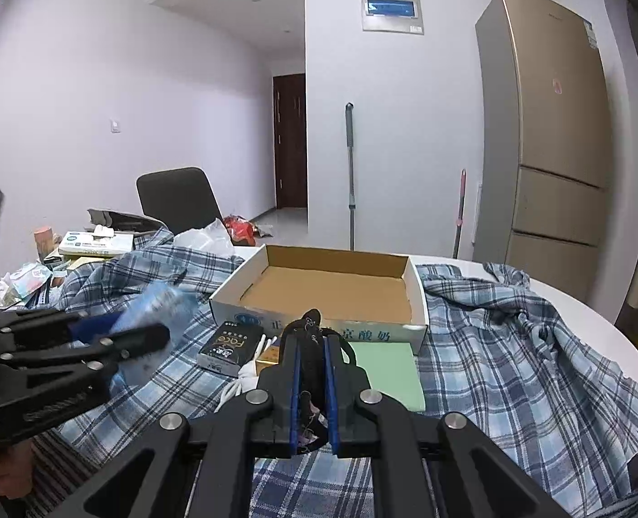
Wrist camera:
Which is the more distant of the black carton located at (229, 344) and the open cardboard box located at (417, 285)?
open cardboard box
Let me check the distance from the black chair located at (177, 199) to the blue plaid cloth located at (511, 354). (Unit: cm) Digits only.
110.9
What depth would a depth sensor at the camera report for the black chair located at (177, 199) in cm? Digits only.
96.9
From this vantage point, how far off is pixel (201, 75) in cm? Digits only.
213.2
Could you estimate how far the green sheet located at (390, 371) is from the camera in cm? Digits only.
21.7
